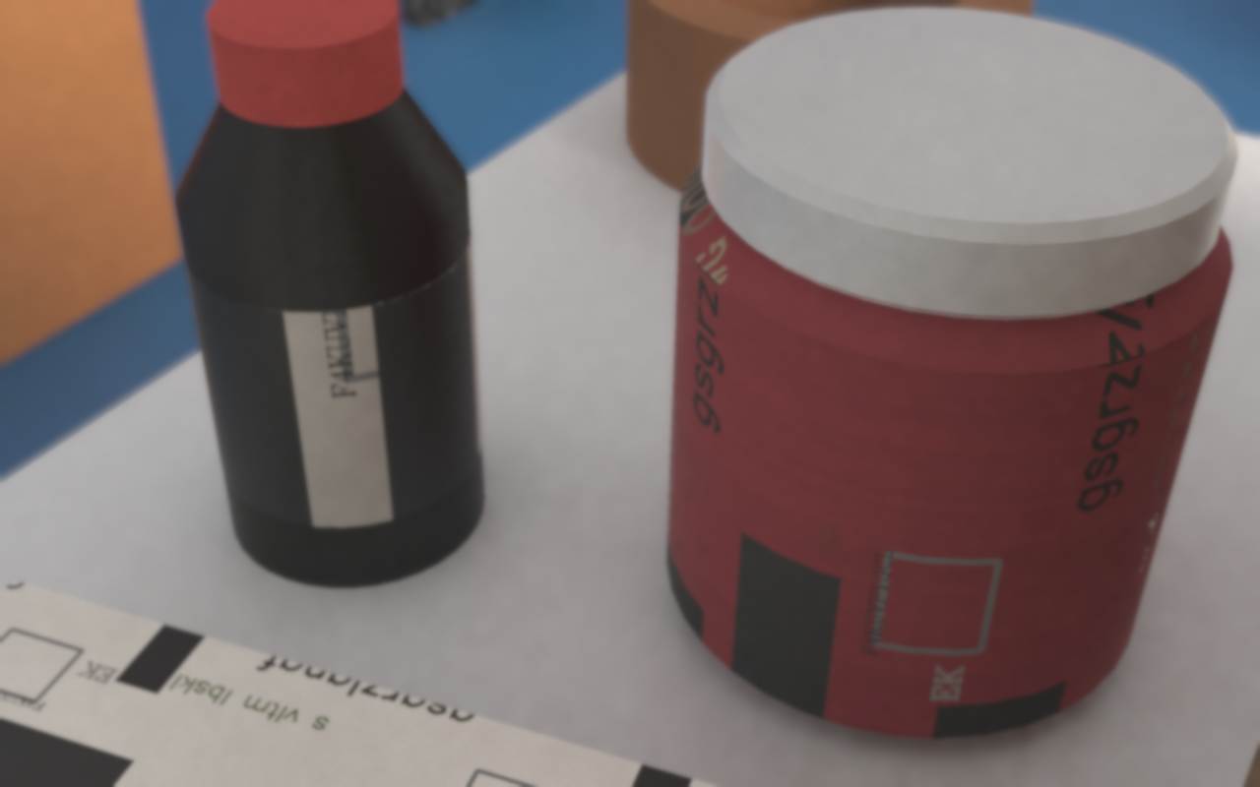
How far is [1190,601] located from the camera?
285 mm

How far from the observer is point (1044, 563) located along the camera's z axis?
0.753ft

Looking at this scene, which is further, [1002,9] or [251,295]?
[1002,9]

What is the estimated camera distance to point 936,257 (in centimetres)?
20.2

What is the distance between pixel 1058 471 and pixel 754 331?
0.156ft

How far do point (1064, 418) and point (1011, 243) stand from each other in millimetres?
29

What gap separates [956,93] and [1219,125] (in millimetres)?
38

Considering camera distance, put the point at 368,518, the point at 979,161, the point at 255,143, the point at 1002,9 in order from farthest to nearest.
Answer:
1. the point at 1002,9
2. the point at 368,518
3. the point at 255,143
4. the point at 979,161

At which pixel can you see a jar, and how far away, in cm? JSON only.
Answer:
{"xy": [937, 360], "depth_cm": 20.8}

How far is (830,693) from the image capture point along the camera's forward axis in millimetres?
248

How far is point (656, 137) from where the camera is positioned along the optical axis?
0.41 metres

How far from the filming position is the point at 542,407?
332 mm

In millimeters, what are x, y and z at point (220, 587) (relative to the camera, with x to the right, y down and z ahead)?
(-76, 36, 284)

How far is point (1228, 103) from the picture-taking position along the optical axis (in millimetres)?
1933

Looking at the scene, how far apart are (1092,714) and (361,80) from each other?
0.16 meters

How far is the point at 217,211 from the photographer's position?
24.7 cm

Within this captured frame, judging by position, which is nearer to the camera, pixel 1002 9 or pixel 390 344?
pixel 390 344

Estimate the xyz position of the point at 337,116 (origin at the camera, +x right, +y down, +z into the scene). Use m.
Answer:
(-0.046, -0.043, 0.241)
